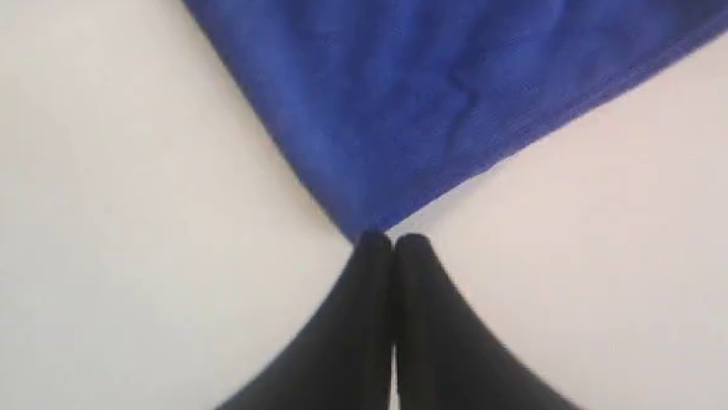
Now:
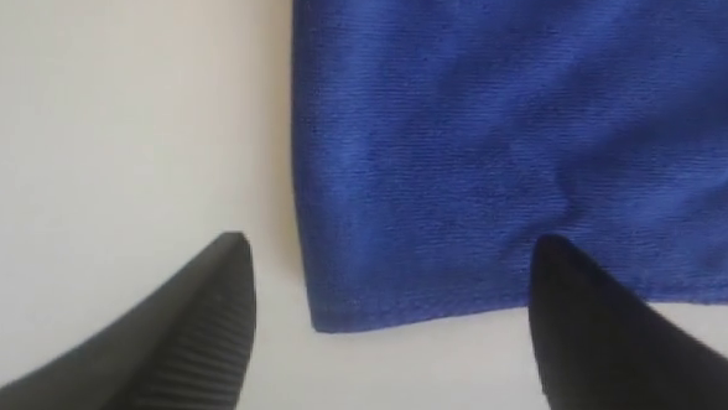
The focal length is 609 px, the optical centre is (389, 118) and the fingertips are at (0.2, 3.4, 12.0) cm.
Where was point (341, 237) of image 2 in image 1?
[340, 191]
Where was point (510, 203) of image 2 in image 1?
[432, 115]
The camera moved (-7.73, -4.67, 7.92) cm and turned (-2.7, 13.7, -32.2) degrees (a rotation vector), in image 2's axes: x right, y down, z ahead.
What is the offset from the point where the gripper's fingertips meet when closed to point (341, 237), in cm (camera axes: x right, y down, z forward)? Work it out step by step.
Match in image 1: (340, 191)
Lens distortion: small
Without the rotation = (340, 191) rotated by (2.7, -13.7, 32.2) degrees = (170, 86)
Disparity in x = 170 − 341 = -171 px
Pixels from centre = 170 − 389 = -219 px
Depth = (focal length × move right − pixels from centre × move ahead) ÷ disparity = (609 × (-7.73) − (-219) × 7.92) ÷ (-171) = (-4707.57 − (-1734.48)) ÷ (-171) = -2973.09 ÷ (-171) = 17.4 cm
Right of the camera = (x − centre x) × depth ÷ focal length = (341 − 389) × 17.4 ÷ 609 = -1.4 cm
Down from the camera = (y − centre y) × depth ÷ focal length = (237 − 118) × 17.4 ÷ 609 = 3.4 cm
From the fingertips = (right, down, depth) − fingertips = (-1.4, 3.4, 17.4) − (0.2, 3.4, 12.0) = (-1.6, 0.0, 5.4) cm
Between the fingers? no
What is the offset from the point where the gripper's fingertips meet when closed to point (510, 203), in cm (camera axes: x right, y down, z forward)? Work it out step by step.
Match in image 1: (432, 115)
Lens distortion: small
Without the rotation = (432, 115) rotated by (2.7, -13.7, 32.2) degrees = (296, 71)
Disparity in x = 296 − 510 = -214 px
Pixels from centre = 296 − 389 = -93 px
Depth = (focal length × move right − pixels from centre × move ahead) ÷ disparity = (609 × (-7.73) − (-93) × 7.92) ÷ (-214) = (-4707.57 − (-736.56)) ÷ (-214) = -3971.01 ÷ (-214) = 18.6 cm
Right of the camera = (x − centre x) × depth ÷ focal length = (510 − 389) × 18.6 ÷ 609 = 3.7 cm
Down from the camera = (y − centre y) × depth ÷ focal length = (203 − 118) × 18.6 ÷ 609 = 2.6 cm
From the fingertips = (right, down, depth) − fingertips = (3.7, 2.6, 18.6) − (0.2, 3.4, 12.0) = (3.5, -0.8, 6.6) cm
Between the fingers? no
